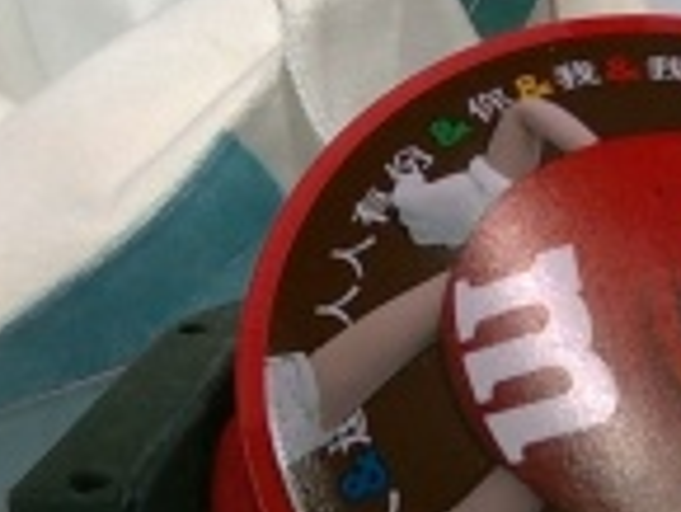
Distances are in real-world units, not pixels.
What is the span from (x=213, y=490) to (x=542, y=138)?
39 millimetres

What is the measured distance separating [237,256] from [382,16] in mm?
44

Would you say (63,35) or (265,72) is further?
(63,35)

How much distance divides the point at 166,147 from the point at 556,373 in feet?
0.391

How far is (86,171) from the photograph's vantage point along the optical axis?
18.9cm

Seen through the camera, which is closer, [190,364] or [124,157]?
[190,364]

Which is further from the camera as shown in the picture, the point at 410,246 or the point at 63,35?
the point at 63,35

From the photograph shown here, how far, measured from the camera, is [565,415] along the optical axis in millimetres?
74

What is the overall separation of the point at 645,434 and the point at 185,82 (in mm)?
142

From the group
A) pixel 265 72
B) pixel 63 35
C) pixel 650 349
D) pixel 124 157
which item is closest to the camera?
pixel 650 349

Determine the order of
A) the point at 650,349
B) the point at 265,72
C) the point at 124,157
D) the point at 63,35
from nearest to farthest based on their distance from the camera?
the point at 650,349 < the point at 265,72 < the point at 124,157 < the point at 63,35

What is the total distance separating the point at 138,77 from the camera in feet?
0.658

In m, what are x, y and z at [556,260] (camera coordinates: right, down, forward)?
(0.017, 0.000, 0.080)

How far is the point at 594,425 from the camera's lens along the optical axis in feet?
0.241

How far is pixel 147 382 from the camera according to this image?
0.085 metres

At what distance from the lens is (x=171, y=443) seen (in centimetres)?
7.6

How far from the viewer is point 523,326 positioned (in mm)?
78

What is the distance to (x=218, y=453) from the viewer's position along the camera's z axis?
0.271 feet

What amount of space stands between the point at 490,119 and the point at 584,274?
1.7cm

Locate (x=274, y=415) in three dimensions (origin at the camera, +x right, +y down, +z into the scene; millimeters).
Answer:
(-5, 12, 78)

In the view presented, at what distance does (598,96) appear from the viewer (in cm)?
8.7

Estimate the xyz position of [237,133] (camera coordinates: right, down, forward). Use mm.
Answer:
(-14, -18, 156)
